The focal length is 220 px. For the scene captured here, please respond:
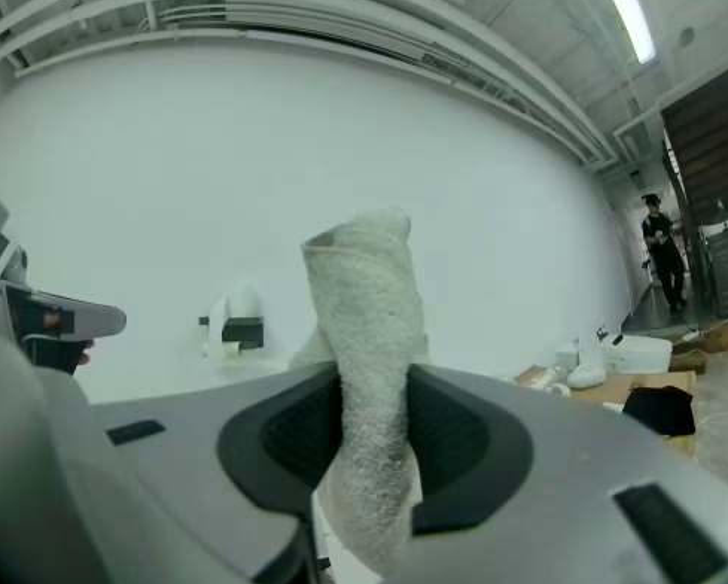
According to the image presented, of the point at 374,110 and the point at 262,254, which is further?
the point at 374,110

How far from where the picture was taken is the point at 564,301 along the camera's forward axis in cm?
135.4

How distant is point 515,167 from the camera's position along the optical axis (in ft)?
4.43

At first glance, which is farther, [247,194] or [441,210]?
[441,210]

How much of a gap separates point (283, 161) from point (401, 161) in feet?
1.87

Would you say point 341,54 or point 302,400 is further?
point 341,54

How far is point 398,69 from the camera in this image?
1.08 meters

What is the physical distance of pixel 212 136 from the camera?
27.49 inches

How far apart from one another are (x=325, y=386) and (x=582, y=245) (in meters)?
2.70

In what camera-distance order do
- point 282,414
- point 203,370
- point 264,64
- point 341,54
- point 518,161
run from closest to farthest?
point 282,414 → point 203,370 → point 264,64 → point 341,54 → point 518,161

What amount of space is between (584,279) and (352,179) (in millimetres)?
2208

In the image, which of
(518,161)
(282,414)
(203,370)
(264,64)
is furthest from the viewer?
(518,161)

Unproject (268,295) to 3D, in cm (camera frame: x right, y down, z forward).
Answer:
(-32.4, 1.8, 74.4)

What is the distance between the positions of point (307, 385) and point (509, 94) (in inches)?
95.36

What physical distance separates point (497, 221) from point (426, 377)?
1.41m

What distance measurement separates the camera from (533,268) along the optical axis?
4.084 feet

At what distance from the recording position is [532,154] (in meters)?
1.51

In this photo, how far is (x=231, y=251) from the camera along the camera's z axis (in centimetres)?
71.3

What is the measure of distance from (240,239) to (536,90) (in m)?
2.37

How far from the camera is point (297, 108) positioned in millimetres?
826

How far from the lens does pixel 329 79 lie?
0.90m

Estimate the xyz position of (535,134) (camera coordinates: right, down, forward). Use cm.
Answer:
(184.0, -161.1, 163.3)

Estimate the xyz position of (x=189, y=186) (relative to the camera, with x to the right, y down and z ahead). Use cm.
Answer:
(-66.6, -36.6, 67.0)
